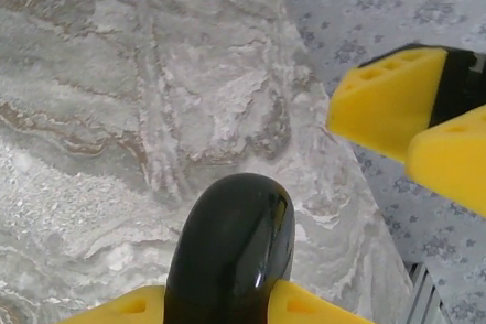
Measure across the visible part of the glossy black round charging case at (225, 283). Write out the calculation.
Real size ≈ 2.0 cm
Opposite edges: (170, 267), (269, 296)
Size in pixels = √((269 − 170)² + (296 − 267)²) = 103 px
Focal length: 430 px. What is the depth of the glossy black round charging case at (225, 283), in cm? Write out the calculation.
Distance from the camera = focal length × real size ÷ size in pixels = 430 × 2.0 ÷ 103 = 8.3 cm
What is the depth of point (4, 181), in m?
0.263
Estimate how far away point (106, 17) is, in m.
0.369
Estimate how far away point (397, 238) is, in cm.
73.1
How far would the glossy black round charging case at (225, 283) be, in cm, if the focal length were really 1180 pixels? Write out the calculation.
Distance from the camera = focal length × real size ÷ size in pixels = 1180 × 2.0 ÷ 103 = 22.9 cm
